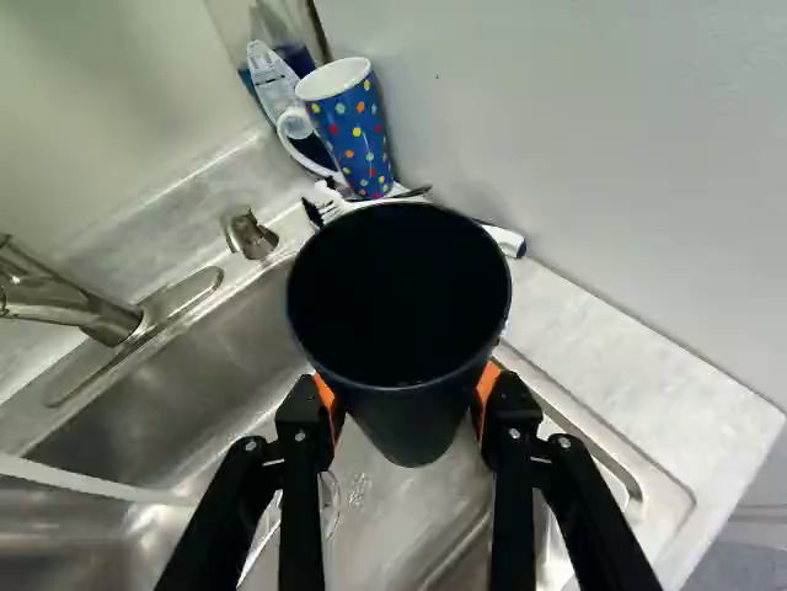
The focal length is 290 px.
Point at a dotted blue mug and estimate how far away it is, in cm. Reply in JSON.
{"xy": [340, 95], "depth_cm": 29.4}
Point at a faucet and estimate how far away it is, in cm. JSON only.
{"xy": [250, 239], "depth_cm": 39.0}
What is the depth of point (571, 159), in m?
0.21
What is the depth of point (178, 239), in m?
0.41
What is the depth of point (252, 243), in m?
0.40
